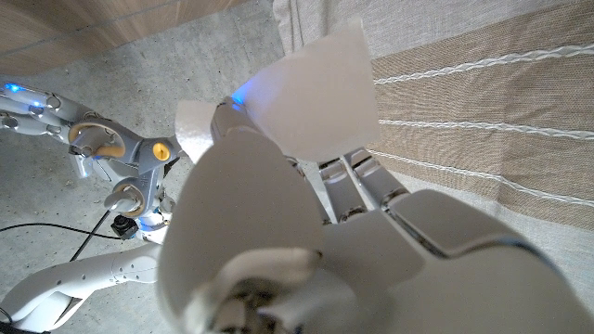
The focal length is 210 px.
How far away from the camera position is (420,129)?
1.678ft

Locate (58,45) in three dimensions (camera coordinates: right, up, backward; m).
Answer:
(-0.480, 0.238, -0.424)

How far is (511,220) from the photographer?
424 mm

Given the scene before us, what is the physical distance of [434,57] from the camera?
410mm

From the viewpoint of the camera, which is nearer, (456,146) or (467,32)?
(467,32)

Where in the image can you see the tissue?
(316, 93)

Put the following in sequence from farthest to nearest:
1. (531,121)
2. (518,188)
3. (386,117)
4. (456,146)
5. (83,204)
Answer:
(83,204), (386,117), (456,146), (518,188), (531,121)

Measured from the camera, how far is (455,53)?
0.381 metres

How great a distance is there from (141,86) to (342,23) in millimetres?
626

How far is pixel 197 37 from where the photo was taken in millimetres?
687

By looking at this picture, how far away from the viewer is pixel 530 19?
0.954ft

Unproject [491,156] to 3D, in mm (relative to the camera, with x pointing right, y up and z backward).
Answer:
(395, 29, -410)

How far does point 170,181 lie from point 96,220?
0.767 feet

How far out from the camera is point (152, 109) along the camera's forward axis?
0.680 metres

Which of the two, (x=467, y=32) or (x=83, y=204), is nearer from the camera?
(x=467, y=32)

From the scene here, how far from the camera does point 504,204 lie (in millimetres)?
426

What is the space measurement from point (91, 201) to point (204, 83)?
1.638 feet

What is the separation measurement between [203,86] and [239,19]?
25.0cm
